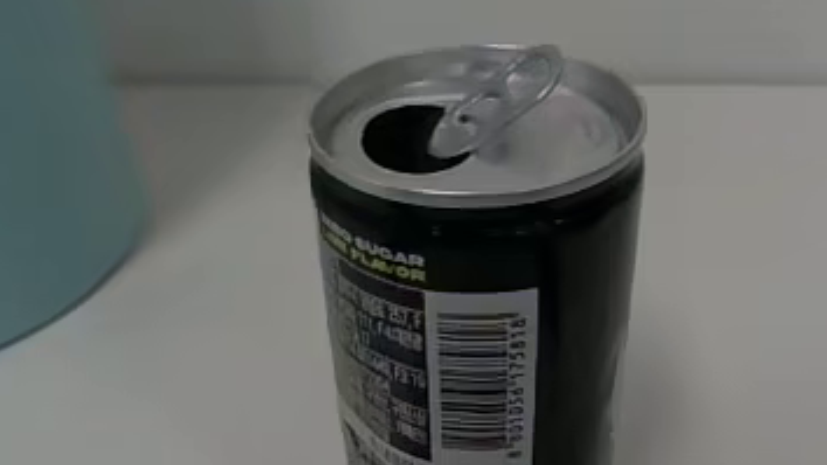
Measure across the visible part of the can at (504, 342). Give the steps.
Physical size ≈ 4.7 cm
Endpoints: (332, 342), (622, 342)
Size in the image = 622 − 332 = 290 px
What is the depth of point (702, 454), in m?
0.218
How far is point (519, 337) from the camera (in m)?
0.135
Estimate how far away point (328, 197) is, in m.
0.135
